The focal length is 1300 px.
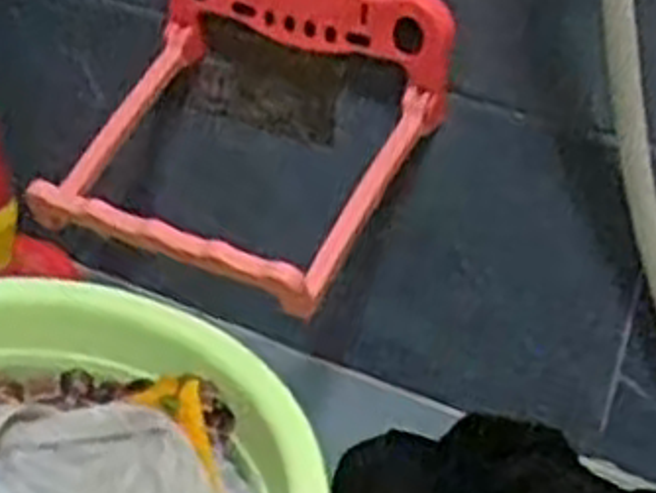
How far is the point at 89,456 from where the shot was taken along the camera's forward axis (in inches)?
32.57

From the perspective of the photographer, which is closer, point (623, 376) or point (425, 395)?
point (623, 376)

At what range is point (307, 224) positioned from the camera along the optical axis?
108.7cm

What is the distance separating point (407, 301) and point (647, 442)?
0.21 metres

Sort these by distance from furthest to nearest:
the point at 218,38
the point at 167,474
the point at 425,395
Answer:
1. the point at 425,395
2. the point at 218,38
3. the point at 167,474

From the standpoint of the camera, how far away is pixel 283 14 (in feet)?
3.13

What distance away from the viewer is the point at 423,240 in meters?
1.03

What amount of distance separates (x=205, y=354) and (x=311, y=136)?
240mm

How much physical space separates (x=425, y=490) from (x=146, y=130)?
0.37m

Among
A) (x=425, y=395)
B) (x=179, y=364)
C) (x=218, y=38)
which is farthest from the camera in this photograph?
(x=425, y=395)

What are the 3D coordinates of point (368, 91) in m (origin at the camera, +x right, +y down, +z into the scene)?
(0.029, -0.115, 0.974)

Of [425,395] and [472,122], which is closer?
[472,122]

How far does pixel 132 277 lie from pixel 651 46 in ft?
1.68

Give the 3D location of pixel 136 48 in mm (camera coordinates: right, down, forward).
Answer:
(-153, -159, 1034)

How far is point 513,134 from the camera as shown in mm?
929

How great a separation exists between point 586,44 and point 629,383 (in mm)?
286

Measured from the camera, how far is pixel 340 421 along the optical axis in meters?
1.14

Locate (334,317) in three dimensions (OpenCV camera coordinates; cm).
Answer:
(0.6, 6.0, 110.2)

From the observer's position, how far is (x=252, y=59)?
993 mm

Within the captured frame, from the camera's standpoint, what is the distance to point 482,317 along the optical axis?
1045mm

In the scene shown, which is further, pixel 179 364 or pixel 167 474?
pixel 179 364

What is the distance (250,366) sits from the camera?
2.792 feet

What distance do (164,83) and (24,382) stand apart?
0.28 meters
